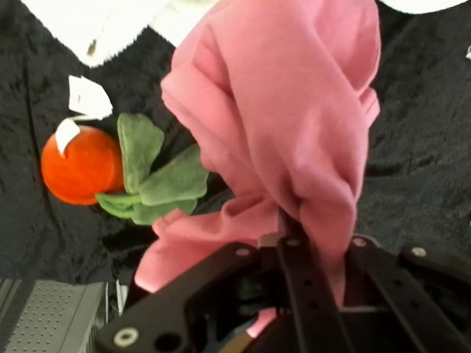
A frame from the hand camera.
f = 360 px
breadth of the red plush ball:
2.8 inches
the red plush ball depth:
12.6 inches
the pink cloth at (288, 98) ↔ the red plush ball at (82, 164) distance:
10.0 inches
